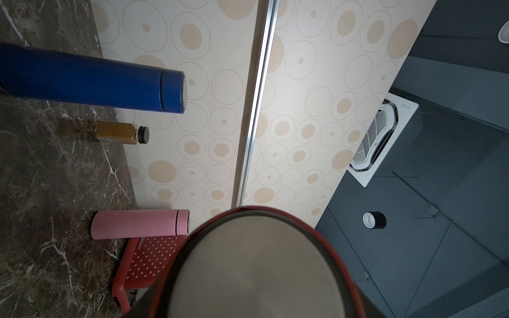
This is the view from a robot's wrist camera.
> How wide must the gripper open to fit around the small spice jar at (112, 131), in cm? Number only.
4.6
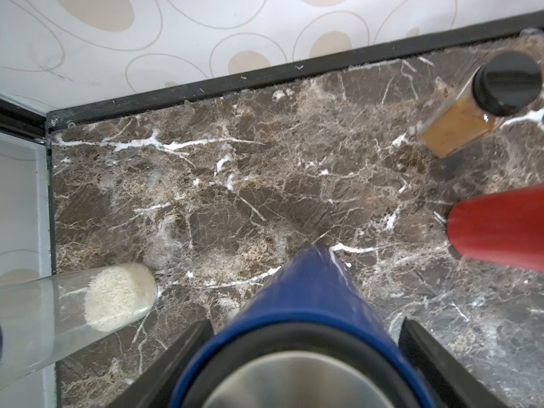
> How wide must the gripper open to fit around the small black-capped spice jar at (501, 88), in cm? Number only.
4.3
